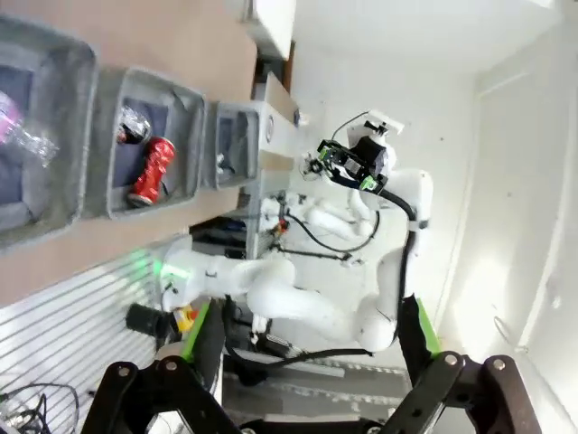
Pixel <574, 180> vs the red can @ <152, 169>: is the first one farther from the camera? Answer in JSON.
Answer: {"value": true}
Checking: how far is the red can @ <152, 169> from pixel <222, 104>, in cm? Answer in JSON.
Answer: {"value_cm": 27.6}
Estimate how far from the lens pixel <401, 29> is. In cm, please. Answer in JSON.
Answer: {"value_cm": 258.3}
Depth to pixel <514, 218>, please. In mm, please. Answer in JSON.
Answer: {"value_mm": 2263}
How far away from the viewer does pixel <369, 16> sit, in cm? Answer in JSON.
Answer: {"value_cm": 249.8}
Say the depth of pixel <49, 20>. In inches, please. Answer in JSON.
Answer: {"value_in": 10.7}
